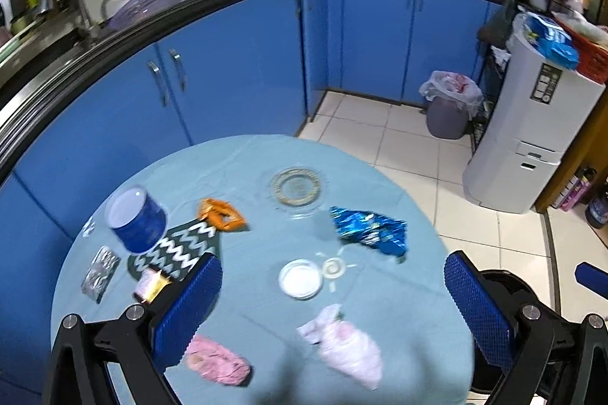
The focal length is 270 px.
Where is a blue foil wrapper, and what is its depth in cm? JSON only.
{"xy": [371, 229], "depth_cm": 27.9}
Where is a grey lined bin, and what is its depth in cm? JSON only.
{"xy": [450, 104], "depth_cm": 119.9}
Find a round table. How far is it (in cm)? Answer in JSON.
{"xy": [255, 164], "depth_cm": 37.8}
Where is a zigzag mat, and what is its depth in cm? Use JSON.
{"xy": [180, 247], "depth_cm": 28.4}
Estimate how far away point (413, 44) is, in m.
1.25
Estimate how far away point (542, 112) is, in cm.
67.4
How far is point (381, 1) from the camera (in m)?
1.13
